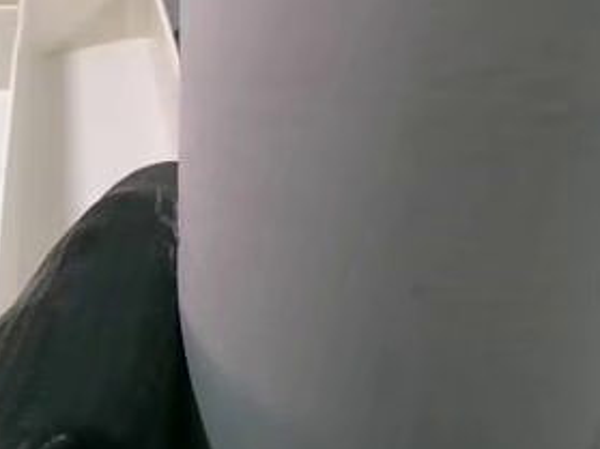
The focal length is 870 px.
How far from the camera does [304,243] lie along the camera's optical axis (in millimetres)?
54

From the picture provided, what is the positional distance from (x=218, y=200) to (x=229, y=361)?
1.2 centimetres

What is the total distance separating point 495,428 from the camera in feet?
0.191

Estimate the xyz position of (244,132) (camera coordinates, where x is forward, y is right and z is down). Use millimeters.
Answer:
(53, -4, -6)

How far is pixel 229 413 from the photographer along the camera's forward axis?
0.205 feet

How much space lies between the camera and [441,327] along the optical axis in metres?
0.054

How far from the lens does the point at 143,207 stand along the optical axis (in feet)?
0.242

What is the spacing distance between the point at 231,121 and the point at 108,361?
19mm

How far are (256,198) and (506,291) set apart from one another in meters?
0.016

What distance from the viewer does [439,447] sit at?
59mm

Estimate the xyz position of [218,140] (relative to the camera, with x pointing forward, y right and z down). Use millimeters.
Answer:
(55, -5, -5)

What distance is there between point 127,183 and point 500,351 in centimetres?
3.9

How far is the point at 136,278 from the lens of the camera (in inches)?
2.62

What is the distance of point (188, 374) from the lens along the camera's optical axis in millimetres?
66

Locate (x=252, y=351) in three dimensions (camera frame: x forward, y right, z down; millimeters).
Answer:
(59, -3, 8)

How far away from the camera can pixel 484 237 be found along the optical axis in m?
0.052
